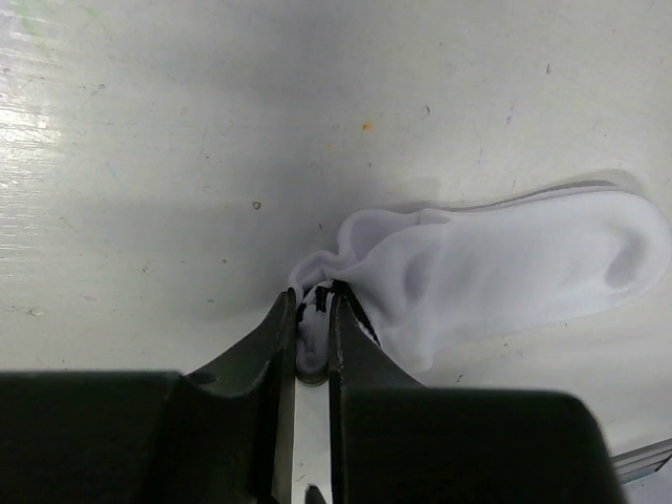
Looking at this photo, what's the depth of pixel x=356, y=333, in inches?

Looks like 4.1 inches.

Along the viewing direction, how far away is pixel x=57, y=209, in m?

Depth: 0.111 metres.

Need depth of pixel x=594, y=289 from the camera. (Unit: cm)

I'd say 22.7 centimetres.

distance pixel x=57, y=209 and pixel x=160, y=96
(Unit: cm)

4.3 centimetres

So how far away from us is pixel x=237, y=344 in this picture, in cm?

Maybe 9.6 centimetres.

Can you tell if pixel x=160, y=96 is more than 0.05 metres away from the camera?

yep

